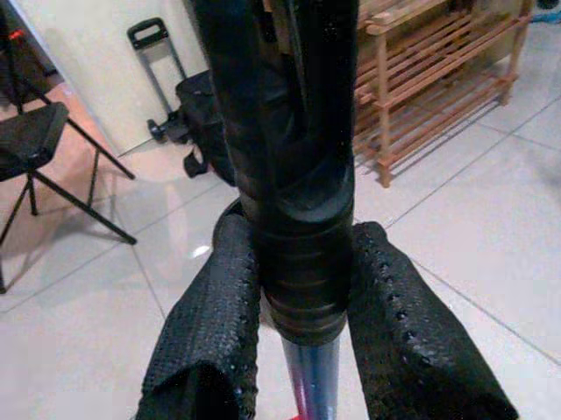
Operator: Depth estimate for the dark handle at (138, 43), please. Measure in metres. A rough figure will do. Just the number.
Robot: 1.3
